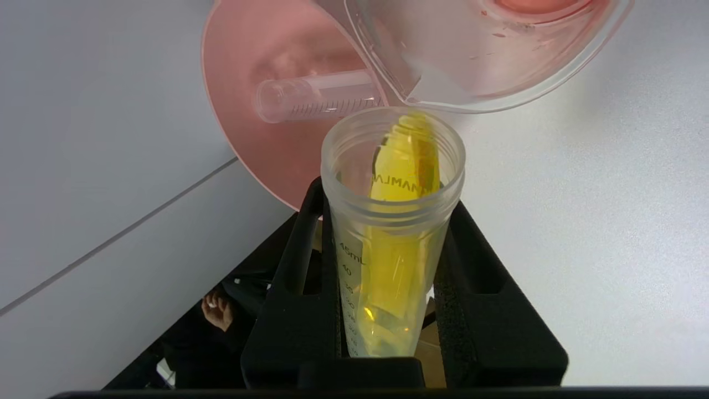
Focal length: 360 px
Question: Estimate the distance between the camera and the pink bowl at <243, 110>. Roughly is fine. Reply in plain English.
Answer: From the viewpoint of this photo, the pink bowl at <243, 110> is 267 millimetres away.

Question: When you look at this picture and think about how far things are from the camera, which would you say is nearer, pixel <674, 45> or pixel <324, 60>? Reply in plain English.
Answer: Out of pixel <674, 45> and pixel <324, 60>, closest to the camera is pixel <674, 45>.

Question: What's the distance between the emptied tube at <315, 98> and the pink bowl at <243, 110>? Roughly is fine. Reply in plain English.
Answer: Measured in 3D, the distance from the emptied tube at <315, 98> to the pink bowl at <243, 110> is 59 millimetres.

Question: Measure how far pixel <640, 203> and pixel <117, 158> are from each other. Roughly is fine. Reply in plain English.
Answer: Pixel <640, 203> and pixel <117, 158> are 372 millimetres apart.

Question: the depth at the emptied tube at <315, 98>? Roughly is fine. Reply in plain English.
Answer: The emptied tube at <315, 98> lies at roughly 248 millimetres from the camera.

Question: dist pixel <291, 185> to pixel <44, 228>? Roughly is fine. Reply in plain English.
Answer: Pixel <44, 228> lies at a distance from pixel <291, 185> of about 195 millimetres.

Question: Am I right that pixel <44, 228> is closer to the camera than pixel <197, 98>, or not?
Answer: yes

